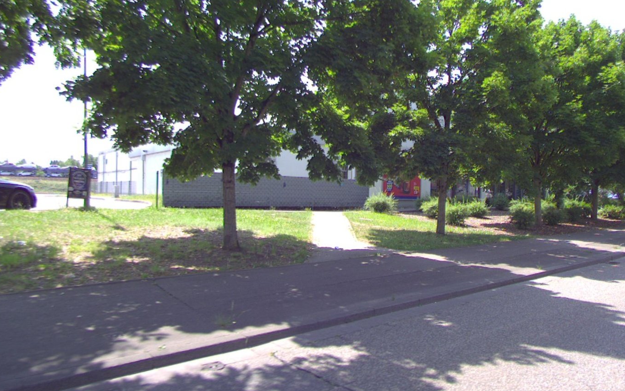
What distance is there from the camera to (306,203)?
22.6m

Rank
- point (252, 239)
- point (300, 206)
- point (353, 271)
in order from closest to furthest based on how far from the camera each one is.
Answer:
point (353, 271), point (252, 239), point (300, 206)

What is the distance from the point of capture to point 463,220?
63.3ft

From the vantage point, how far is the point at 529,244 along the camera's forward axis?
45.3ft

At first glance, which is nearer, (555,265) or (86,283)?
(86,283)

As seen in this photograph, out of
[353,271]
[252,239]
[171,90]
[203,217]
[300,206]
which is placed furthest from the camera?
[300,206]

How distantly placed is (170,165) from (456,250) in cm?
759

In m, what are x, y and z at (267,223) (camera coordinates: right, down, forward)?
(-1.43, 0.88, 14.69)

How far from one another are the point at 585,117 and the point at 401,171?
817cm

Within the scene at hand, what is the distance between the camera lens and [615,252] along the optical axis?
12900mm

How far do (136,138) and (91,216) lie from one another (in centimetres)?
287

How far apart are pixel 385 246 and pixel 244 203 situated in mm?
9638

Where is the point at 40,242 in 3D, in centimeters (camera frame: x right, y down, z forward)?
(-556, 93, 946)

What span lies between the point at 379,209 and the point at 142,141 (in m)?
13.1

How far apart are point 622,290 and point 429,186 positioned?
2084cm

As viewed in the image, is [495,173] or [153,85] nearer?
[153,85]

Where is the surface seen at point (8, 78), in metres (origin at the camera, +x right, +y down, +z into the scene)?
(-6.08, -2.25, 9.32)

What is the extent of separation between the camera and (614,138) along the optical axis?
1690 cm

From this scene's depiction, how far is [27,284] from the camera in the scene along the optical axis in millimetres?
6504

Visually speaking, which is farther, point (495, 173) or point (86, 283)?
point (495, 173)

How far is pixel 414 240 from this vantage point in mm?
13438

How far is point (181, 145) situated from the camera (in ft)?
37.0

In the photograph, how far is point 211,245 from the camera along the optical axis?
408 inches
